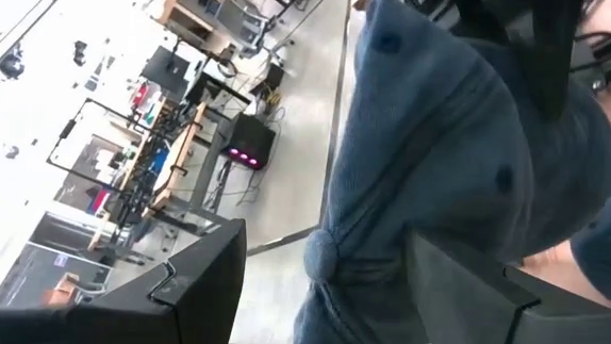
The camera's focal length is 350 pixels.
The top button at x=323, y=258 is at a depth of 11.5 cm.
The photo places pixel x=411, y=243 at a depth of 9.8 cm.
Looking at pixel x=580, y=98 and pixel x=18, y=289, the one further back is pixel x=18, y=289.
